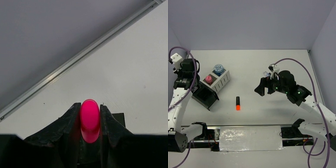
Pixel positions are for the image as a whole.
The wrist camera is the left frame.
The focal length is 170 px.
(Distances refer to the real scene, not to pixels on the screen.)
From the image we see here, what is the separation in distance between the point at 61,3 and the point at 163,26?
0.304 meters

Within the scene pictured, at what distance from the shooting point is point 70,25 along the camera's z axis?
0.387 metres

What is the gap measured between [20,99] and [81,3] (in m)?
0.266

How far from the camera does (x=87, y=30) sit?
44.2 cm

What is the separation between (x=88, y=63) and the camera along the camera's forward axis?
441 mm

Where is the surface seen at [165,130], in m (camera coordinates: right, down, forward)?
(0.190, 0.109, 0.376)

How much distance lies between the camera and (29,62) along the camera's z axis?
38.7 cm

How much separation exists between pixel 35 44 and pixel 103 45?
0.600 feet

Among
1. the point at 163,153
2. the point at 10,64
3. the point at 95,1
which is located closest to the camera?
the point at 163,153

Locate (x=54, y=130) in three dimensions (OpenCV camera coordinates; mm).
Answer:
(-15, 24, 88)

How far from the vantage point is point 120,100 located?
0.405 m

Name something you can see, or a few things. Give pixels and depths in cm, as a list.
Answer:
- pink highlighter (89,120): 10.6 cm

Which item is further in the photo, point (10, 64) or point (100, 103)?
point (100, 103)

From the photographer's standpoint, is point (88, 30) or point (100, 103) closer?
point (100, 103)

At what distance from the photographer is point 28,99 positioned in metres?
0.431

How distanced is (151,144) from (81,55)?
1.438 ft

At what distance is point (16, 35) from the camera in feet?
1.021

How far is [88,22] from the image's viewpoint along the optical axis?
1.375ft
